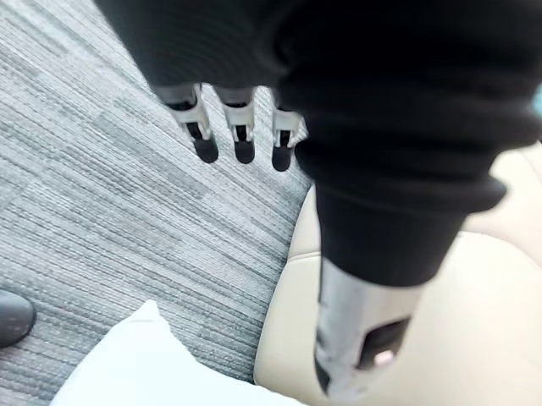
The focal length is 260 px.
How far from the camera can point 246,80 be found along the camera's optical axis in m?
0.07

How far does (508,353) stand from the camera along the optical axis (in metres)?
0.18

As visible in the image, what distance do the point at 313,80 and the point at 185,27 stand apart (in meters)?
0.03

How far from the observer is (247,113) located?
0.16 metres

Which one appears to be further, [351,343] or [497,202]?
[351,343]

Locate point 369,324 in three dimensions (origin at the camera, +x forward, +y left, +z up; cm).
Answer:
(6.8, -2.4, -3.0)

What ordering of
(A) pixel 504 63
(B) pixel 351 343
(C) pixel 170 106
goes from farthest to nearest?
(C) pixel 170 106, (B) pixel 351 343, (A) pixel 504 63

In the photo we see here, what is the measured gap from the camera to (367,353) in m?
0.07

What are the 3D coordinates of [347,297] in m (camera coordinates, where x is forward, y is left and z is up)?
(0.067, -0.018, -0.023)

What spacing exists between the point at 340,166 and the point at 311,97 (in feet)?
0.05

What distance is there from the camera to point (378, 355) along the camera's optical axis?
0.07 m

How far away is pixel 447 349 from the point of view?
0.17 m

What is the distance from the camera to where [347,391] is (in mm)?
86

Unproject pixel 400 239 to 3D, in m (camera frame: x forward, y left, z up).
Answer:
(0.054, -0.026, -0.006)

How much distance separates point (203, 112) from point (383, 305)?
13.1 centimetres

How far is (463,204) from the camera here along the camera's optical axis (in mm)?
50

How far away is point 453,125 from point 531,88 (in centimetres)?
1.5

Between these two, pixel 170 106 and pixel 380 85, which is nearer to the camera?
pixel 380 85

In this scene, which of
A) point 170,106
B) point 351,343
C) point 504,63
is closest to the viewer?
point 504,63

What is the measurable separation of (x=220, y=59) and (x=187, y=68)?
0.01m

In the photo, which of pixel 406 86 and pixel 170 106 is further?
pixel 170 106

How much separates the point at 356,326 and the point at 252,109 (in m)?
0.14

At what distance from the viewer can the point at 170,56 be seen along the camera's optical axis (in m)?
0.07
